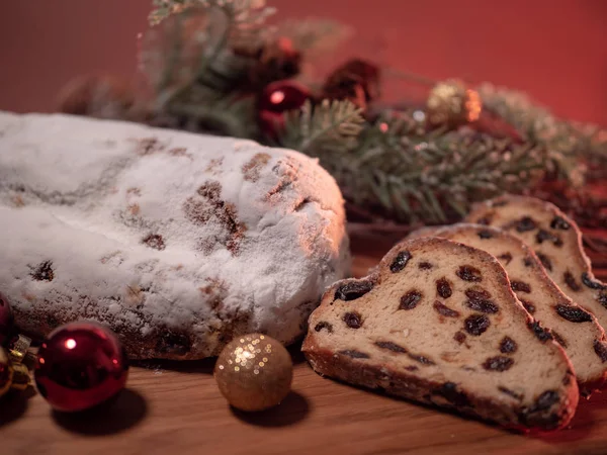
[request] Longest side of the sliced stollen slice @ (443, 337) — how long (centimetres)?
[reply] Around 11.0cm long.
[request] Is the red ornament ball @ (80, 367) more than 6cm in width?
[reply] No
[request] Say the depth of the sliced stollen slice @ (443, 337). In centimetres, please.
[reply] The camera is 35.0cm from the sliced stollen slice @ (443, 337).
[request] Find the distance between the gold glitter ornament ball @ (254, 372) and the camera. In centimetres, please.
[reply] About 32.4cm.
